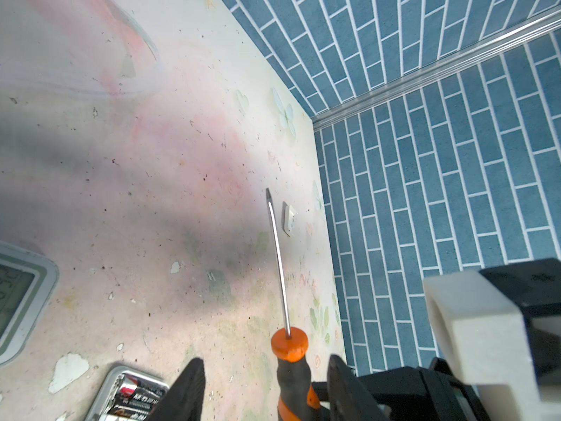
Question: I'm checking: the batteries at [134, 395] further than 5 inches from the camera?
1) Yes
2) No
Answer: 1

Question: For the spot at [292, 310] and the spot at [249, 251], how much farther from the camera is the first?
1) 5.8 inches
2) 3.2 inches
3) 10.4 inches
Answer: 2

Question: Say how far the batteries at [134, 395] is from the spot at [96, 248].
1) 2.5 inches
2) 4.1 inches
3) 6.8 inches
Answer: 2

Question: Along the viewing direction, how far away is the spot at [538, 325]?
1) 4.4 inches
2) 2.5 inches
Answer: 2

Question: what is distance of the spot at [265, 292] to the camera
1) 22.6 inches
2) 62.0 inches
3) 37.4 inches
4) 13.6 inches
Answer: 4

Question: Which object, the spot at [506, 184] or the spot at [30, 171], has more distance to the camera?
1) the spot at [30, 171]
2) the spot at [506, 184]
Answer: 2

Question: Say how far the spot at [538, 325] is from the spot at [265, 292].
1) 19.5 inches
2) 12.2 inches
Answer: 2

